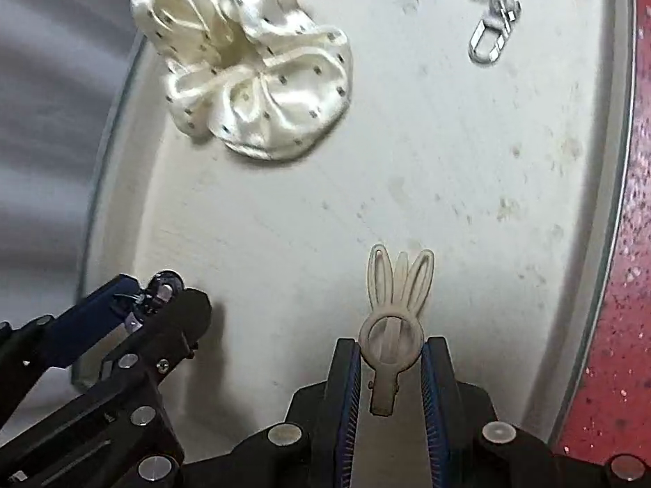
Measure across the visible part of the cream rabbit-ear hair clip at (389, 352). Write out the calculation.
Physical size ~ 5.3 cm
Edge pixels: (381, 416), (402, 253)
Size in the image = sqrt((402 - 381)**2 + (416 - 253)**2) = 164 px
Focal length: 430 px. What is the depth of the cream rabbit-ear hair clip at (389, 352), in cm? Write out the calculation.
Depth = focal length * physical size / size in the image = 430 * 5.3 / 164 = 13.9 cm
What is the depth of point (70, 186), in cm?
38.6
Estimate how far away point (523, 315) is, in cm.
13.9
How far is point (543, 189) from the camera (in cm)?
14.0
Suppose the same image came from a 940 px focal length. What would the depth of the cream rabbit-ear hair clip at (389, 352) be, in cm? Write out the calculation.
Depth = focal length * physical size / size in the image = 940 * 5.3 / 164 = 30.4 cm
